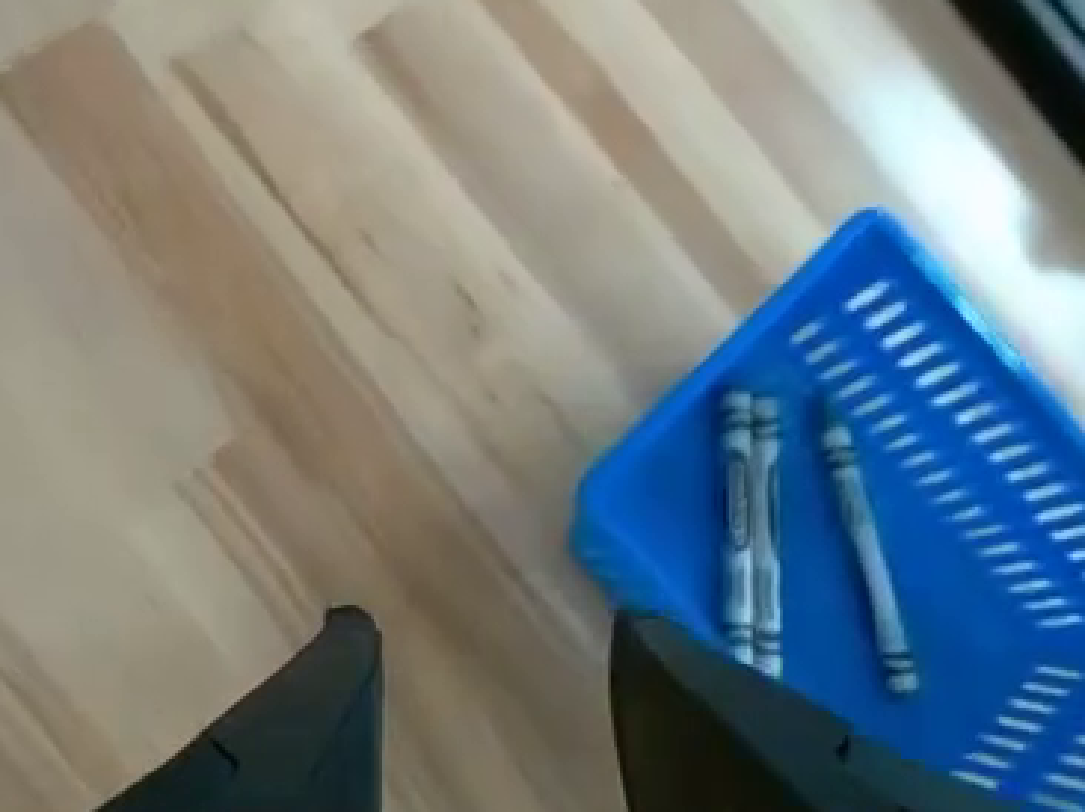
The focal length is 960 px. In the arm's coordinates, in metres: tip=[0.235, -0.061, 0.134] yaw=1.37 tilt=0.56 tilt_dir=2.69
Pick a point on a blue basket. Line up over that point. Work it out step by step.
Blue basket: pixel (997, 650)
Going straight down, the gripper lands at: (378, 659)
Gap right in the picture ~ 0.184 m
Gap up in the picture ~ 0.003 m
Picture right, in the arm's axes = (cos(yaw), sin(yaw)) = (cos(1.37), sin(1.37)) = (0.199, 0.980)
Picture up, in the arm's axes = (-sin(yaw), cos(yaw)) = (-0.980, 0.199)
Move = gap right * picture right + gap up * picture up = 0.184 * (0.199, 0.980) + 0.003 * (-0.980, 0.199) = (0.034, 0.181) m
New position = tip + move = (0.235, -0.061) + (0.034, 0.181) = (0.269, 0.120) m
Length of the move = sqrt(0.034**2 + 0.181**2) = 0.184 m
Lined up already (within 0.02 m)? 0.184 >= 0.02, so no
